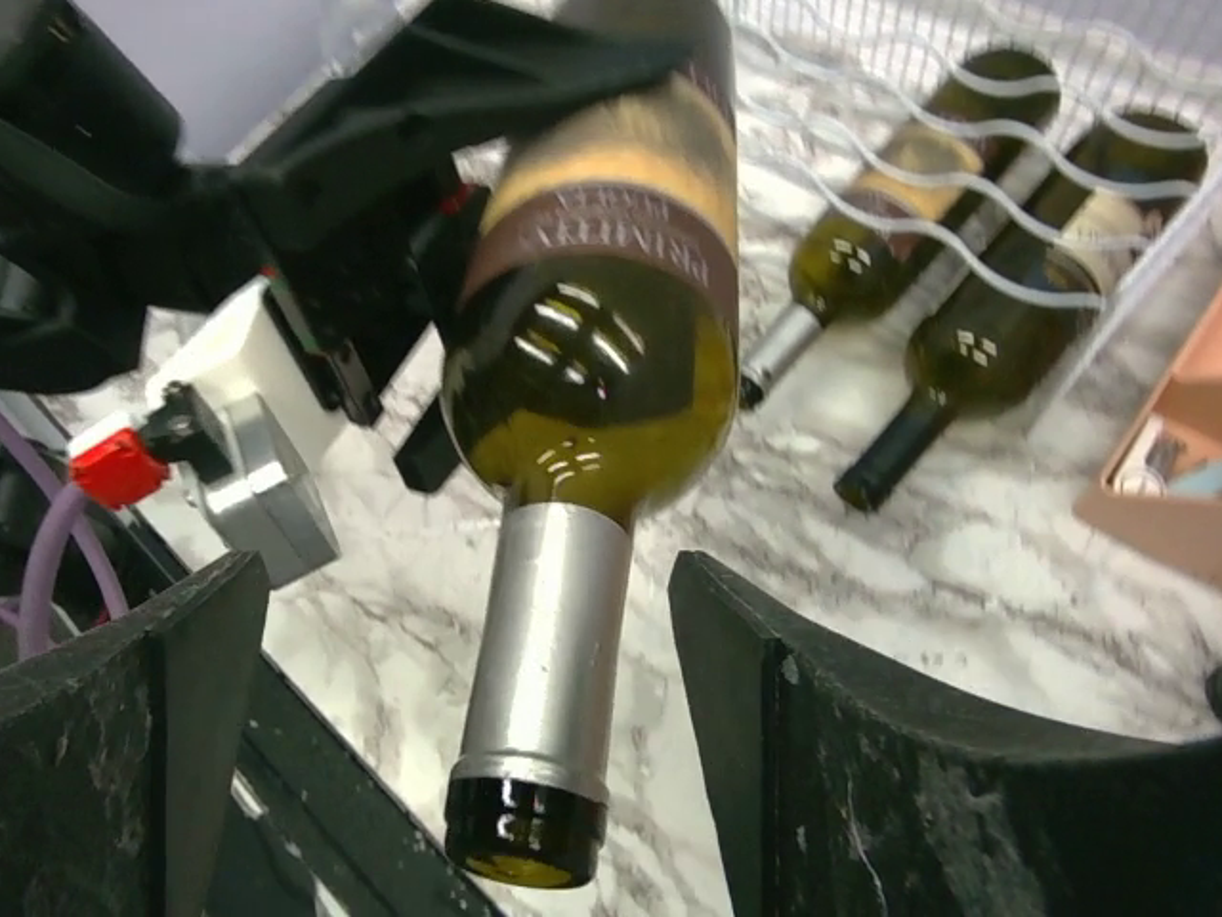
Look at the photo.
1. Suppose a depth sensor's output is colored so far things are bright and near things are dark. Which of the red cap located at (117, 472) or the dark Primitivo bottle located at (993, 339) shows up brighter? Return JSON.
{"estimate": "the dark Primitivo bottle"}
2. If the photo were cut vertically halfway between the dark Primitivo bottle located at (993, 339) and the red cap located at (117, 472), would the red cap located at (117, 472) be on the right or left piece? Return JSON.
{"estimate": "left"}
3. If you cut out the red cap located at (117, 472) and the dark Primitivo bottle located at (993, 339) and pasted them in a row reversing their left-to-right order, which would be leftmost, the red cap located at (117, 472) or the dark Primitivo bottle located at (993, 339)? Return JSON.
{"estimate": "the dark Primitivo bottle"}
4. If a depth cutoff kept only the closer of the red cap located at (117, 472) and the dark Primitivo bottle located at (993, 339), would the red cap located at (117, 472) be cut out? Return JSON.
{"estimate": "no"}
